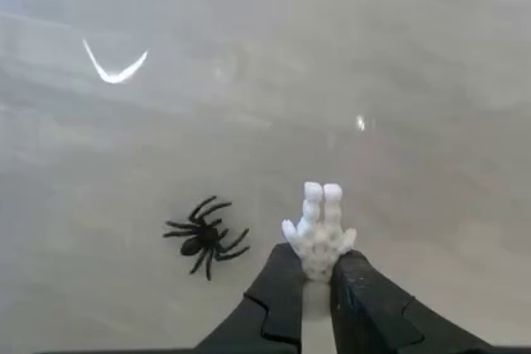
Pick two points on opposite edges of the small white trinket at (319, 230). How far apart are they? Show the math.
Physical size ≈ 1.5 cm
Edges: (287, 241), (340, 223)
Apparent size = sqrt((340 - 287)^2 + (241 - 223)^2) = 56 px
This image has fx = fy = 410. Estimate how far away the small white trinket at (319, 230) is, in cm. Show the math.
Depth = focal length * physical size / apparent size = 410 * 1.5 / 56 = 11.0 cm
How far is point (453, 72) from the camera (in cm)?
11.4
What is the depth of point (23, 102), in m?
0.16
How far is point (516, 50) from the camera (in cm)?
10.9
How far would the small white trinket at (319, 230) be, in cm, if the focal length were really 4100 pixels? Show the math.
Depth = focal length * physical size / apparent size = 4100 * 1.5 / 56 = 109.8 cm
